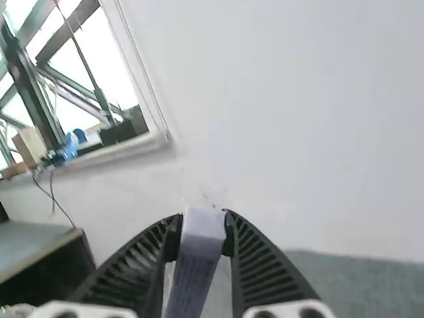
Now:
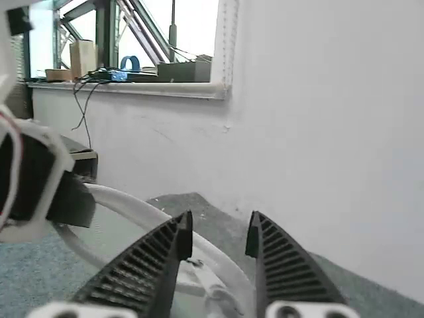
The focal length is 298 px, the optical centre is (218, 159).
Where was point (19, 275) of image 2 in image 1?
out of view
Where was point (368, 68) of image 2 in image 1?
[264, 82]
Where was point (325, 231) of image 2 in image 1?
[294, 221]
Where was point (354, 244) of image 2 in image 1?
[319, 223]
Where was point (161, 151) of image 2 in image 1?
[136, 205]
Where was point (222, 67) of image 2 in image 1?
[151, 118]
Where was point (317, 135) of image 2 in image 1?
[252, 147]
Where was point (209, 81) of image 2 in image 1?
[148, 131]
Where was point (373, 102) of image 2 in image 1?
[280, 107]
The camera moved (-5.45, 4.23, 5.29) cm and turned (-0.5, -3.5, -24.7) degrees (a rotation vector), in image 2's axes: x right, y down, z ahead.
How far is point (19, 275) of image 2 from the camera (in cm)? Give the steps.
Same point in image 1: out of view, so can't triangulate
Estimated depth ≈ 40.1 cm
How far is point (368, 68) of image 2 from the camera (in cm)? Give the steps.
Same point in image 1: (264, 82)
Lens distortion: small
Corrected for the turn = (264, 82) rotated by (0.5, 3.5, 24.7) degrees = (312, 109)
Parallax in x = 312 − 368 = -56 px
Pixels from centre = 312 − 218 = 94 px
Depth = (focal length × move right − pixels from centre × move ahead) ÷ parallax = (298 × (-5.45) − 94 × 5.29) ÷ (-56) = (-1624.1 − 497.26) ÷ (-56) = -2121.36 ÷ (-56) = 37.9 cm
